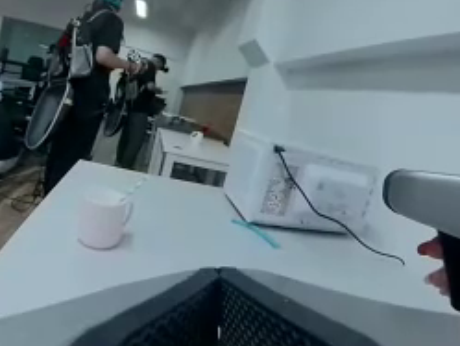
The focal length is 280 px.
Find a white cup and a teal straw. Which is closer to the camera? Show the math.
White cup: pixel (106, 215), depth ≈ 46.6 cm
Teal straw: pixel (252, 232), depth ≈ 74.6 cm
Depths: 46.6 < 74.6
Closer to the camera: white cup
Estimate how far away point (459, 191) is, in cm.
10.4
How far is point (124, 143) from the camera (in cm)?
325.9
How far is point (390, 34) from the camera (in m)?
1.005
